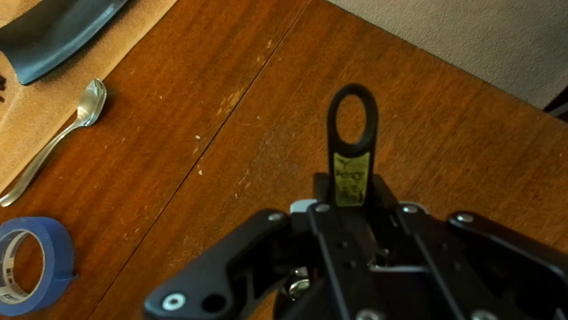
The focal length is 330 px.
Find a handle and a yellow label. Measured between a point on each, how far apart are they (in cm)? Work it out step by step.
Handle: pixel (10, 197), depth ≈ 40.9 cm
Yellow label: pixel (349, 167), depth ≈ 14.9 cm
Difference across the image ≈ 37.6 cm
Depth difference = 40.9 − 14.9 = 26.0 cm
Total distance = √(difference across the image² + depth difference²) = √(37.6² + 26.0²) = 45.7 cm
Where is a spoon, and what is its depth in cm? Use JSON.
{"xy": [91, 102], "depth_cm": 38.3}
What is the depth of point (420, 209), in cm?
12.9
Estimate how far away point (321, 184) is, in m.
0.15
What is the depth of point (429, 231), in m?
0.11
